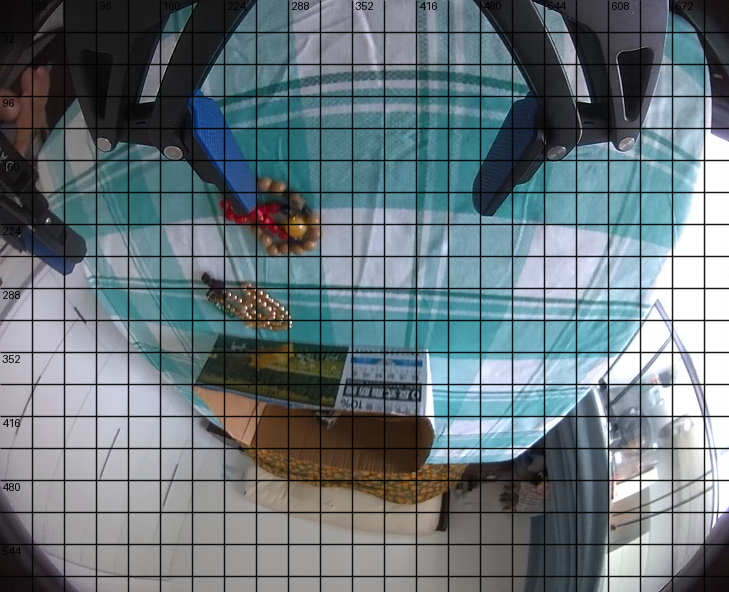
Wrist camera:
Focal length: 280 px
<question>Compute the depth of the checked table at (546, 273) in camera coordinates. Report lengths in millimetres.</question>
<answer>Approximately 208 mm.</answer>
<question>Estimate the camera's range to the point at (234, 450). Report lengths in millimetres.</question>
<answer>Approximately 2275 mm.</answer>
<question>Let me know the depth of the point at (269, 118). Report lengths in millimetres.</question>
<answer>Approximately 160 mm.</answer>
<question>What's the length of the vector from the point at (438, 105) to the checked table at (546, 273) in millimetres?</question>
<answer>Approximately 163 mm.</answer>
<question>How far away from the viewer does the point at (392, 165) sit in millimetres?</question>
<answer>Approximately 175 mm.</answer>
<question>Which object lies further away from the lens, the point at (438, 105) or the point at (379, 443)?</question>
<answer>The point at (379, 443).</answer>
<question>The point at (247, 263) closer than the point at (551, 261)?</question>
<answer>No.</answer>
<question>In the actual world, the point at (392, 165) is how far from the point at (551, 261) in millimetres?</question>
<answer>Approximately 152 mm.</answer>
